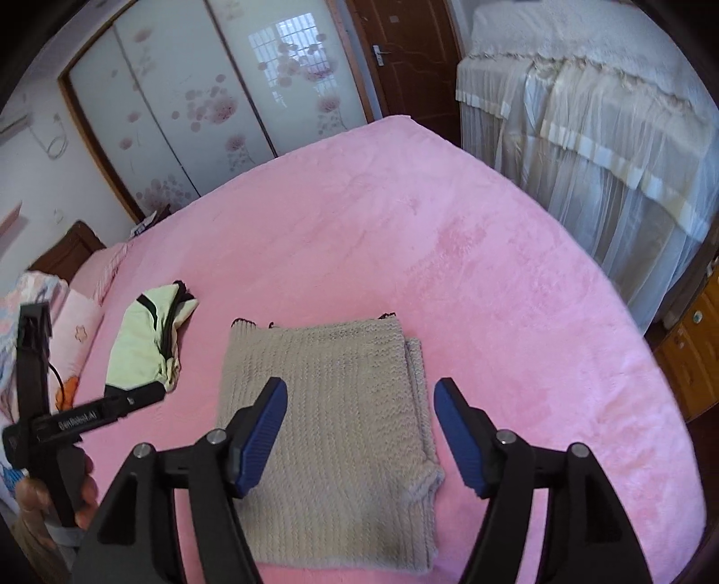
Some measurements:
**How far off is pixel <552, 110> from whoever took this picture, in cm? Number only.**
58.8

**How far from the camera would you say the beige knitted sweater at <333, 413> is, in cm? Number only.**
28.1

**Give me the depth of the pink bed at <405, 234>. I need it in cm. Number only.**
49.3

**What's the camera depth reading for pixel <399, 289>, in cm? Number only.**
41.6

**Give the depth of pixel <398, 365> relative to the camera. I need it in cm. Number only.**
28.8

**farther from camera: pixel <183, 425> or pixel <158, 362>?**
pixel <158, 362>

